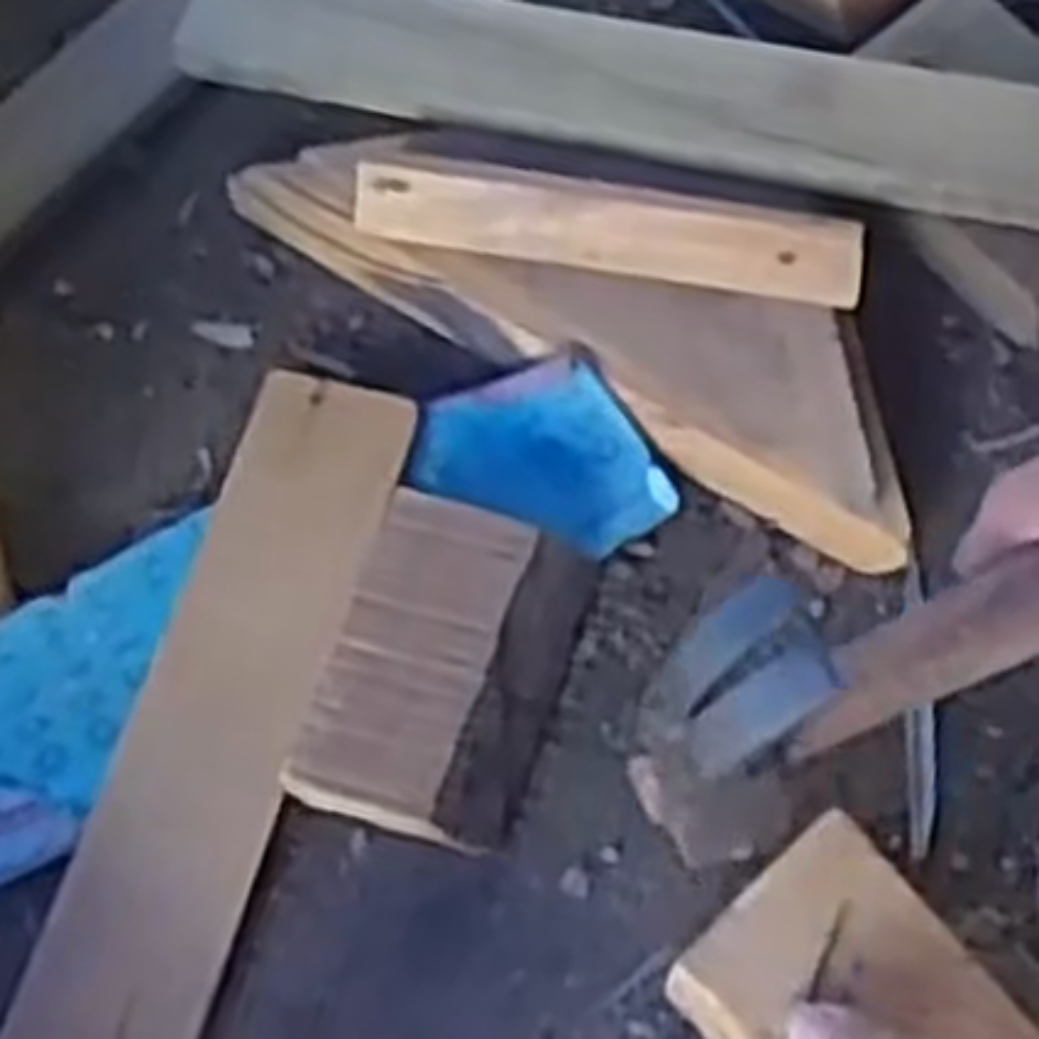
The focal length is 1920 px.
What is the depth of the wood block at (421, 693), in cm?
51.4
